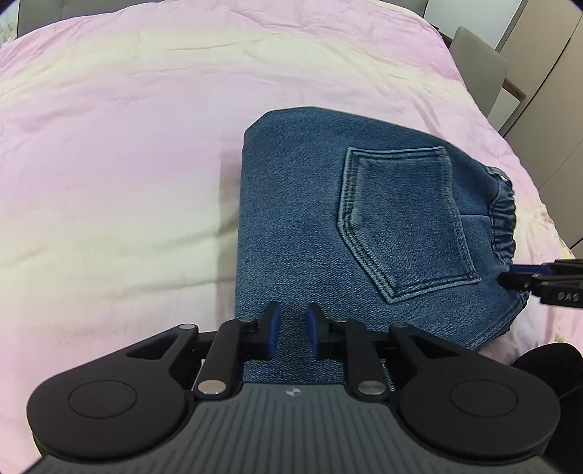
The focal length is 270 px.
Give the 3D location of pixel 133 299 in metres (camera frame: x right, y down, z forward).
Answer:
(-0.118, 0.042, 0.173)

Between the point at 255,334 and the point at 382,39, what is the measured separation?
871mm

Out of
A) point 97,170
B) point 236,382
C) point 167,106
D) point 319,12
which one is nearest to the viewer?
point 236,382

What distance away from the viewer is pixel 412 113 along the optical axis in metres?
0.442

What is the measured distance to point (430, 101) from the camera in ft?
1.629

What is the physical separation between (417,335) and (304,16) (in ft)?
2.662

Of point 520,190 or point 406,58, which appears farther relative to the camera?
point 406,58

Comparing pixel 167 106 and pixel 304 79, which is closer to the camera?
pixel 167 106

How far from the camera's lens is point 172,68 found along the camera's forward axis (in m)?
0.344

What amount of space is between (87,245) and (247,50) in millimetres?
449

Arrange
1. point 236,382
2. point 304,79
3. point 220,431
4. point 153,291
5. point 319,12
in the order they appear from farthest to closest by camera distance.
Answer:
point 319,12 > point 304,79 > point 153,291 > point 236,382 > point 220,431

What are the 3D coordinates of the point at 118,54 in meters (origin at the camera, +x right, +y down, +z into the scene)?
(-0.333, -0.361, 0.341)

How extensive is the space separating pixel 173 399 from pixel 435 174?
0.825ft

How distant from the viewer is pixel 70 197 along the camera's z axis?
0.644 feet

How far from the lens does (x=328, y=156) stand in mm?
202

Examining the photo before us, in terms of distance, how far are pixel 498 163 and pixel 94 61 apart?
0.885 meters

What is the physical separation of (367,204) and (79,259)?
236 millimetres

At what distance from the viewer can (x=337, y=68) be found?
0.457 meters

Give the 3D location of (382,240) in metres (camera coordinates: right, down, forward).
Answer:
(0.064, -0.003, 0.185)

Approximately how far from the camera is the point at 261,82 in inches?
14.38

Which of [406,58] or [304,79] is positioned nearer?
[304,79]

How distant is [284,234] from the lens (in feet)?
0.577

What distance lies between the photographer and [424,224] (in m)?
0.202
